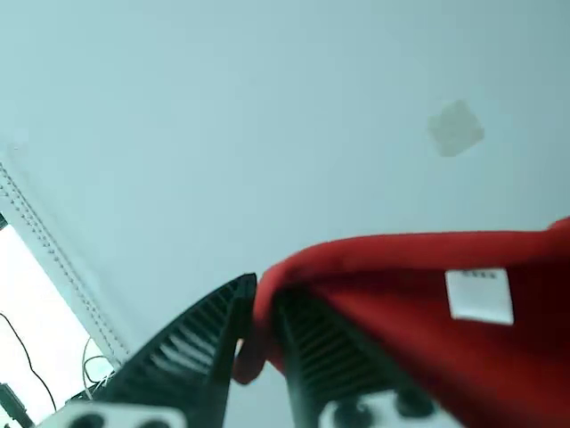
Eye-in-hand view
What is the distance between the camera and the spot at (126, 38)? In cm, please. Roughly is fine. Write numbers in words.
fifty-eight centimetres
Relative to the spot at (484, 175), how far back does the spot at (85, 335) sit? In cm, please. Roughly is fine. Write numbers in words.
eleven centimetres
the depth at the spot at (476, 92)? In cm, please. Roughly is fine. Write numbers in words.
fifty-five centimetres
